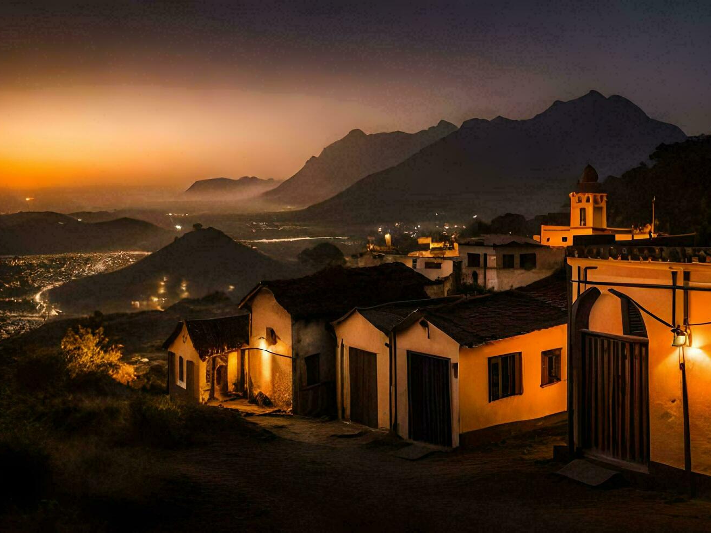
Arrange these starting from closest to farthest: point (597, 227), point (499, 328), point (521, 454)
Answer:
1. point (521, 454)
2. point (499, 328)
3. point (597, 227)

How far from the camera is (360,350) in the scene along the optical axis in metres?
18.7

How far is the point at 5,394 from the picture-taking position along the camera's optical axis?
857 inches

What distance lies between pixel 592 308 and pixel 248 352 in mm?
14799

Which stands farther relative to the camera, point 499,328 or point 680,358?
point 499,328

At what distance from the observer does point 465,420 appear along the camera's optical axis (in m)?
14.7

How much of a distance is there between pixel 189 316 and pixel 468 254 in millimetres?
23700

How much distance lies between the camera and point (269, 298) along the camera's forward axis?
73.0 feet

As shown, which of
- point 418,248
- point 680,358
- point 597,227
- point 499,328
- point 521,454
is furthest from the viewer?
point 418,248

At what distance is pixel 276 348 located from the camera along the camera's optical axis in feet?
71.5

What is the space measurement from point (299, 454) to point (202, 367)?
1033 centimetres

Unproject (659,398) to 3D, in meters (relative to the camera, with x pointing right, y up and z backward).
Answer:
(4.81, -2.10, -10.00)

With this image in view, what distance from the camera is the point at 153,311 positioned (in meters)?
56.5

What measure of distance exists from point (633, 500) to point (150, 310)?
56.4 meters

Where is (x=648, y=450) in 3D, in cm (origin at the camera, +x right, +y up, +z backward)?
(477, -299, -1028)

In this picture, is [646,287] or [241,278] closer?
[646,287]

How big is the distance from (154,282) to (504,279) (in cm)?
4811

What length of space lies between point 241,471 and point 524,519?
207 inches

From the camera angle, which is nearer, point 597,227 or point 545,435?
point 545,435

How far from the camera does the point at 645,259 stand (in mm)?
10149

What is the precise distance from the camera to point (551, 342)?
16.3 meters

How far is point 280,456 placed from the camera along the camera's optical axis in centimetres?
1349

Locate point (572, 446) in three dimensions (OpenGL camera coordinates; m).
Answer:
(4.03, -3.35, -11.72)
